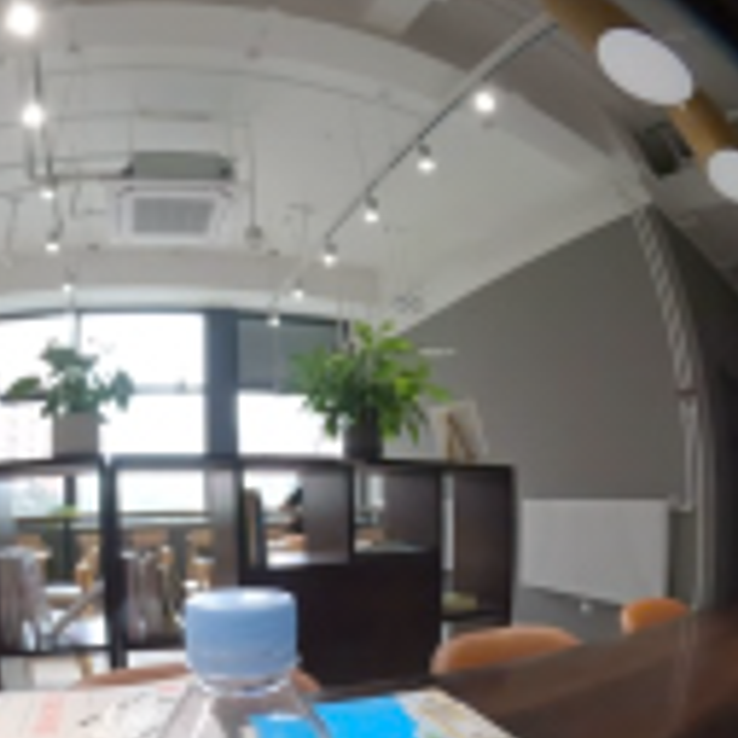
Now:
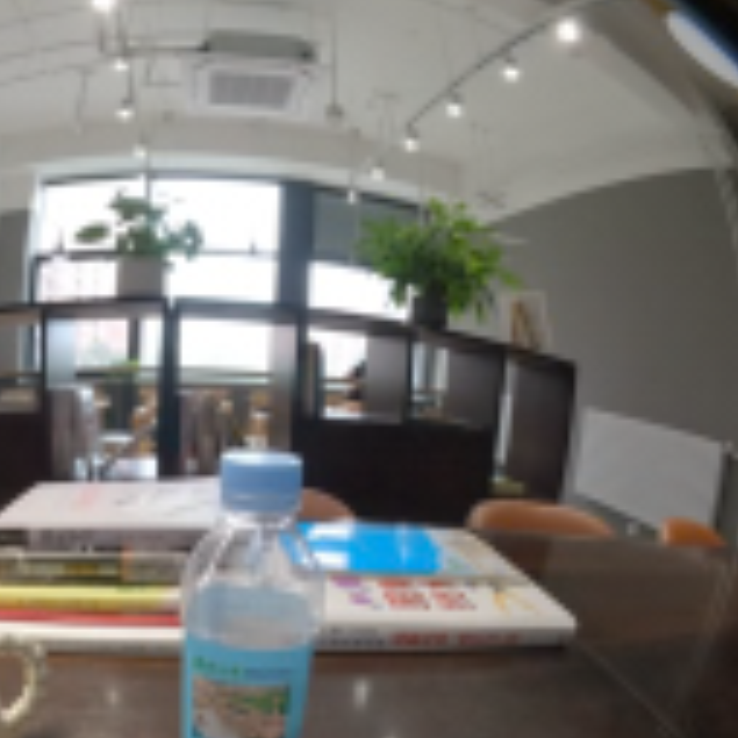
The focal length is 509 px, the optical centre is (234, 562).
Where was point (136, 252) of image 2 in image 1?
[70, 410]
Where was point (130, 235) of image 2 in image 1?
[63, 388]
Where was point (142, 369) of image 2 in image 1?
[81, 516]
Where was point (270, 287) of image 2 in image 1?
[200, 424]
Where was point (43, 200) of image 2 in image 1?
out of view
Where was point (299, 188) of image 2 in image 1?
[222, 316]
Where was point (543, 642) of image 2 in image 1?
out of view
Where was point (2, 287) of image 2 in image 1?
out of view
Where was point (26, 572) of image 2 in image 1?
out of view
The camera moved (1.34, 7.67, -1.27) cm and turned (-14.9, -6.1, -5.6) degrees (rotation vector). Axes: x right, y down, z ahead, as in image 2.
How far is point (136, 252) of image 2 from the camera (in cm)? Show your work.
Same point in image 1: (70, 410)
Lens distortion: too large to triangulate
Depth by eye ≈ 146.6 cm
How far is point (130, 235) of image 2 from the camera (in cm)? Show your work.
Same point in image 1: (63, 388)
Lens distortion: too large to triangulate
Depth by eye ≈ 145.4 cm
